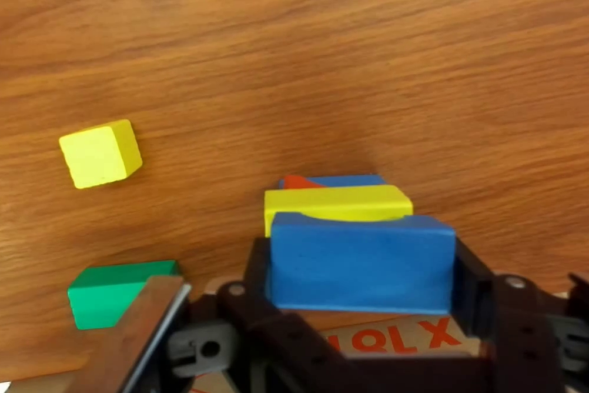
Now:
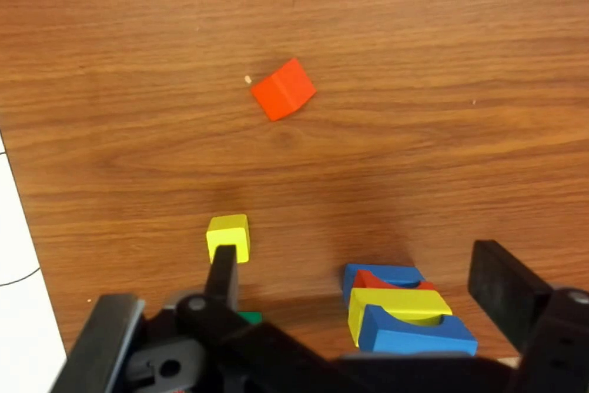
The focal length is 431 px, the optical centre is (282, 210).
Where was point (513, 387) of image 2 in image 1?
on the gripper
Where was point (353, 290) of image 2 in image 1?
[266, 195]
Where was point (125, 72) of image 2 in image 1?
out of view
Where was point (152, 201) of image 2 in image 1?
out of view
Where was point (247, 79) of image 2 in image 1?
out of view
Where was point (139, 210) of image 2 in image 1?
out of view
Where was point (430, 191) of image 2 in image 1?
[383, 57]
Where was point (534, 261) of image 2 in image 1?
[548, 150]
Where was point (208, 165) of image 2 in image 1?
[63, 49]
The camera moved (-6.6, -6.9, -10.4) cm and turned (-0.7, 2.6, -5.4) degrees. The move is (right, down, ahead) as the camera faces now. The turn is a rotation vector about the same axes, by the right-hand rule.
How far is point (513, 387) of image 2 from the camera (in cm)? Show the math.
In image 1: it moves with the camera, so can't triangulate
Depth ~ 7.6 cm
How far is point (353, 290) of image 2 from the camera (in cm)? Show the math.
In image 1: (266, 195)
Lens distortion: small
Corrected for the turn = (266, 195) rotated by (0.7, -2.6, 5.4) degrees = (248, 187)
Shift in x = 248 - 353 = -105 px
Pixels from centre = 248 - 282 = -34 px
Depth = (focal length * move right - pixels from centre * move ahead) / shift = (431 * (-6.6) - (-34) * (-10.4)) / (-105) = (-2844.6 - 353.6) / (-105) = -3198.2 / (-105) = 30.5 cm
